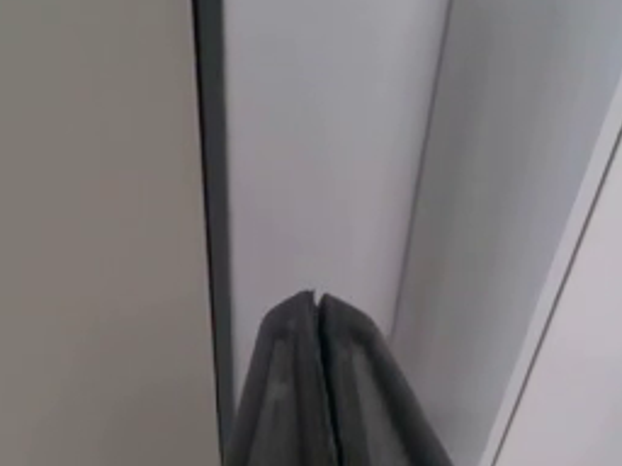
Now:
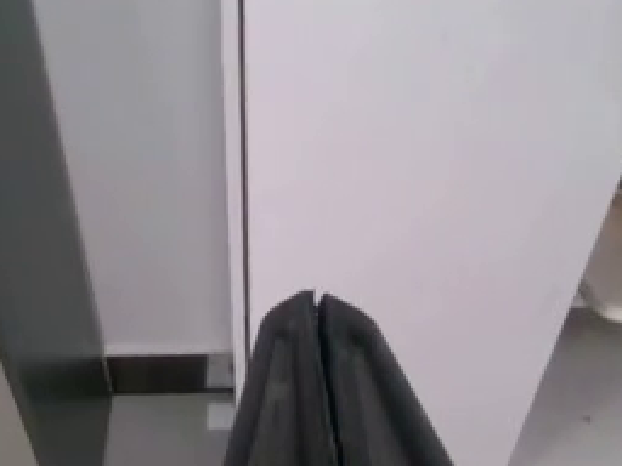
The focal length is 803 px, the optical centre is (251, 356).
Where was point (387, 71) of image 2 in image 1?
out of view
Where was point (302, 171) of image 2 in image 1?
out of view
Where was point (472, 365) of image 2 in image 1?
out of view
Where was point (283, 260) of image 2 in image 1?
[587, 363]
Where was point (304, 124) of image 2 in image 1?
out of view
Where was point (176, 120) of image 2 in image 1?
[366, 167]
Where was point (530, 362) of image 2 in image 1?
out of view
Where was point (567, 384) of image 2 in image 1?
out of view
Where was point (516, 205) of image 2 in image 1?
out of view
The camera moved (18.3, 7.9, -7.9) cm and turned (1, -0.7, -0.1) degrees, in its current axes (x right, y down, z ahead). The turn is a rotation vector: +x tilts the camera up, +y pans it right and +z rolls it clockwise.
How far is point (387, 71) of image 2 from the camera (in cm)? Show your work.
Match in image 1: out of view, so can't triangulate
Estimated depth ~ 44.6 cm
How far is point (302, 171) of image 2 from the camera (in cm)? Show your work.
Match in image 1: out of view, so can't triangulate
Estimated depth ~ 49.3 cm
